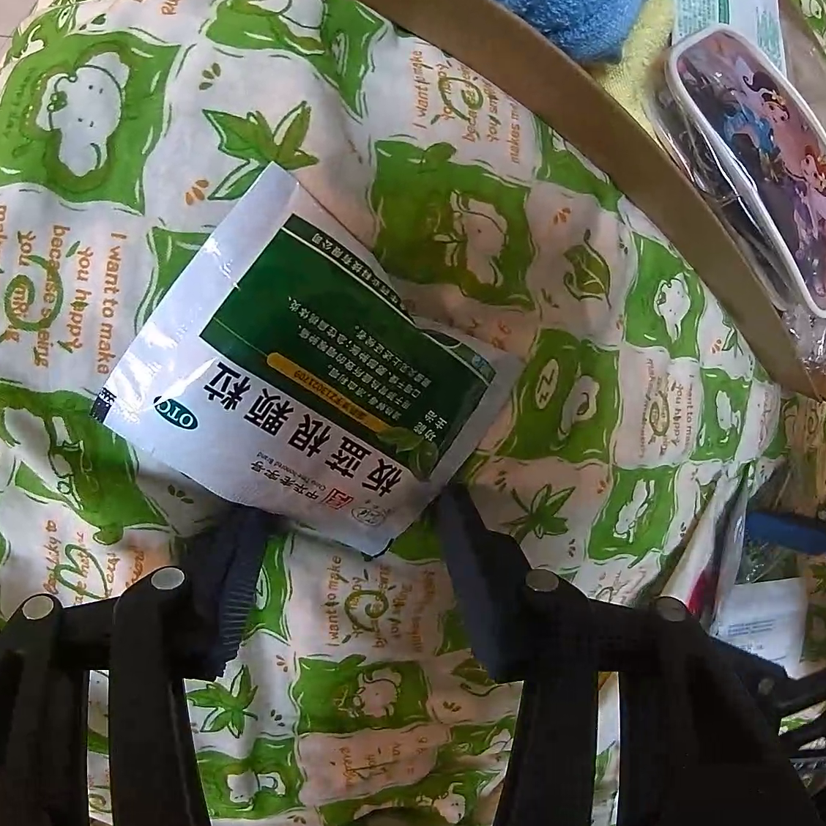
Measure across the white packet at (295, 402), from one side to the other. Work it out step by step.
Real size: about 6.1 cm
Edge pixels: (222, 497), (388, 282)
Apparent size = sqrt((388 - 222)^2 + (497 - 282)^2) = 272 px
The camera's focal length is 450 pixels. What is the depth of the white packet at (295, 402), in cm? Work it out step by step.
Distance = focal length * real size / apparent size = 450 * 6.1 / 272 = 10.1 cm
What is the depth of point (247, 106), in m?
0.078
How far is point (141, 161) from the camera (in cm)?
7.7
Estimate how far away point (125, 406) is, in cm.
8.6
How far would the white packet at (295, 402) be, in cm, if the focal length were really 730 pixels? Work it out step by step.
Distance = focal length * real size / apparent size = 730 * 6.1 / 272 = 16.4 cm
